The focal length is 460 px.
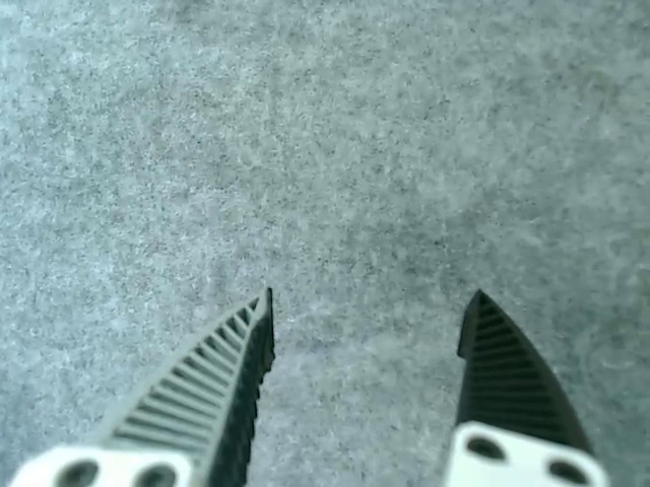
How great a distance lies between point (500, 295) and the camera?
0.185 metres

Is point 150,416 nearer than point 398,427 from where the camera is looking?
Yes

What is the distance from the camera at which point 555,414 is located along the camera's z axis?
0.081 metres

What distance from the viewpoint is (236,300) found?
0.199 meters

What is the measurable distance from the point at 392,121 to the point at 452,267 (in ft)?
0.216

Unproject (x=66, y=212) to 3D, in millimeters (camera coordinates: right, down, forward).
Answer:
(-118, -15, 211)

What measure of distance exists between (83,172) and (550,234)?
0.670ft

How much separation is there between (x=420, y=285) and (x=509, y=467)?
0.121 meters

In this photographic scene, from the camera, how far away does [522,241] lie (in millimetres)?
184

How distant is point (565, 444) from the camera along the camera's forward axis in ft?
0.245

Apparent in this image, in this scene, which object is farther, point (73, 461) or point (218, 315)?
point (218, 315)

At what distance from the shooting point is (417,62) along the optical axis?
19.2cm

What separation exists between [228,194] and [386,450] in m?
0.127

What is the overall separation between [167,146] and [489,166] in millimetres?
139

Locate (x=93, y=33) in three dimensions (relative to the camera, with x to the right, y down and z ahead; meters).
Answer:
(-0.106, -0.098, 0.212)

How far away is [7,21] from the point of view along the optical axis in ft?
0.712

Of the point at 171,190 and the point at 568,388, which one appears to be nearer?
the point at 568,388

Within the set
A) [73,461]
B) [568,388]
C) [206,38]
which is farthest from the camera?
[206,38]

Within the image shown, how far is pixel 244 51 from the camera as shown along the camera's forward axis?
0.202 m

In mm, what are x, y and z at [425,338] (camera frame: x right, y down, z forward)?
(42, 38, 187)

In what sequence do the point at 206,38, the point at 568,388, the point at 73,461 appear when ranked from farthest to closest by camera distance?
the point at 206,38 > the point at 568,388 > the point at 73,461

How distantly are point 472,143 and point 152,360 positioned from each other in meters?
0.165

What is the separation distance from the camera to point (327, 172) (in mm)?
195
